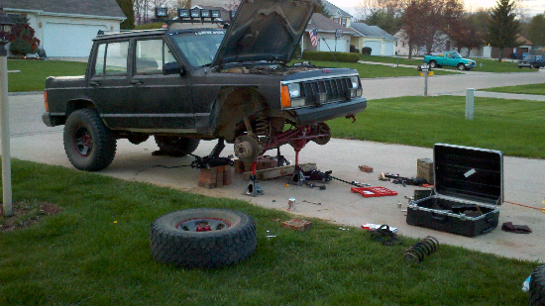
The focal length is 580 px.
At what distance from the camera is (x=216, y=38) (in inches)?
316

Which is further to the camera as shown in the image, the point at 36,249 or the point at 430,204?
the point at 430,204

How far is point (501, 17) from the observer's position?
71.7 metres

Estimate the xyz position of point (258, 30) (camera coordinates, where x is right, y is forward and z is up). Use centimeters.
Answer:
(-19, 761, 162)

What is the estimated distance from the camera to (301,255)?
497 centimetres

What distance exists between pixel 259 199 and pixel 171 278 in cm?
276

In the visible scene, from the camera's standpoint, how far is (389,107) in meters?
17.9

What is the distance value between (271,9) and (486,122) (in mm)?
8399

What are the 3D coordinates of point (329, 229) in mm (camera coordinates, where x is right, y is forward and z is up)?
(564, 5715, -755)

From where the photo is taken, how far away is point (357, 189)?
7386 mm

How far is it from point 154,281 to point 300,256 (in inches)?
49.4

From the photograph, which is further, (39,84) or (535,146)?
(39,84)

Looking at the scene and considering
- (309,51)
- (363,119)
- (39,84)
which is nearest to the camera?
(363,119)

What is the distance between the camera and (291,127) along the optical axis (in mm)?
8102

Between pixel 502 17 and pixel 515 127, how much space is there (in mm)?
65426

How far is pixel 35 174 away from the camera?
7.74 meters

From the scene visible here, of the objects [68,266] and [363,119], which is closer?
[68,266]

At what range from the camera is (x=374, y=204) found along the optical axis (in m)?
6.83

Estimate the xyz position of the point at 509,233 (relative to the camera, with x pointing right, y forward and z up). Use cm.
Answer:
(238, 574, -80)

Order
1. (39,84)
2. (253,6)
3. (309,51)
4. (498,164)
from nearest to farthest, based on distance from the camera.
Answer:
(498,164) < (253,6) < (39,84) < (309,51)

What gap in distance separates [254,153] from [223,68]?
1.21m

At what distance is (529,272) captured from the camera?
14.9ft

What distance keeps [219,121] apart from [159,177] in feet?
5.00
